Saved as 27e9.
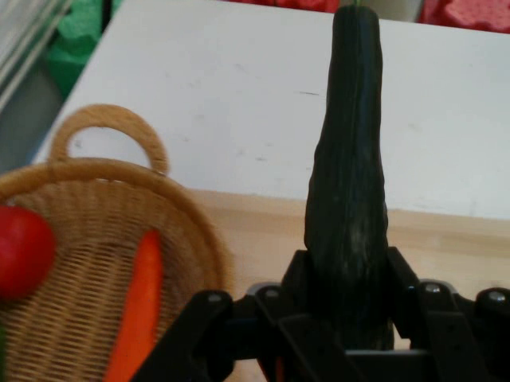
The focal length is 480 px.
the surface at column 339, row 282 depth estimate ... 16.0 centimetres
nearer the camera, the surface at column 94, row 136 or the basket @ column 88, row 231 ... the basket @ column 88, row 231
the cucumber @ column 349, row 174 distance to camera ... 16.9 centimetres
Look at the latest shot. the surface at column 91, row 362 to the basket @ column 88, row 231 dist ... 12.1 centimetres
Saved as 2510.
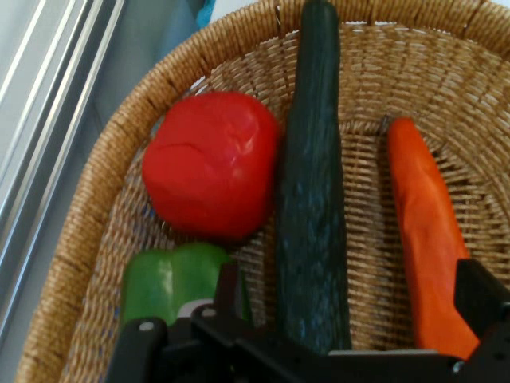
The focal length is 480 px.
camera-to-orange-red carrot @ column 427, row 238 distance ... 23.6 centimetres
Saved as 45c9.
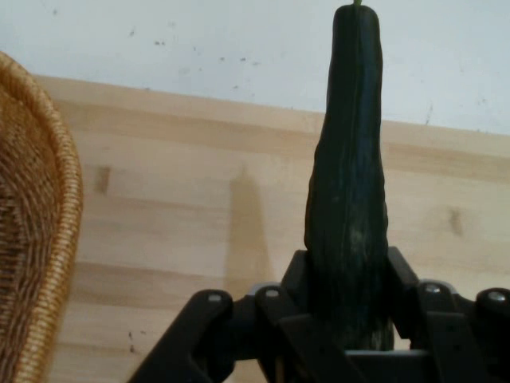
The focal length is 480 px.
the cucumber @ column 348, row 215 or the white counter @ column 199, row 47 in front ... the cucumber
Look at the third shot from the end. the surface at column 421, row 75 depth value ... 62.9 centimetres
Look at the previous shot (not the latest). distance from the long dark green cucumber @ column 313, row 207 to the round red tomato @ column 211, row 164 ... 5.2 centimetres
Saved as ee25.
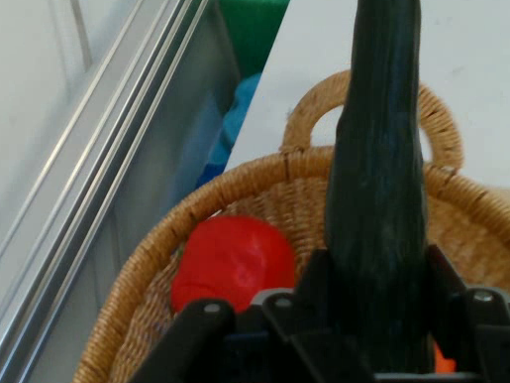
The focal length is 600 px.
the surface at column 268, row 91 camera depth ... 52.3 centimetres
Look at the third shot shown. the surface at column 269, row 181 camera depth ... 34.9 centimetres
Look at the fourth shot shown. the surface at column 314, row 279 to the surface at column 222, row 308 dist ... 3.1 centimetres
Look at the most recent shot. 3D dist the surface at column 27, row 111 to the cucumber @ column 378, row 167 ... 46.5 centimetres
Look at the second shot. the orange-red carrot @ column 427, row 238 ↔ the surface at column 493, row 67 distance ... 9.4 centimetres
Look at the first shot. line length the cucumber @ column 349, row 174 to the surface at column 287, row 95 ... 45.5 centimetres
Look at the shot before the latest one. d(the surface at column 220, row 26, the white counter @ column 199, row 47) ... 3.2 centimetres
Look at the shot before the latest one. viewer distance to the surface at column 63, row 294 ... 22.5 centimetres
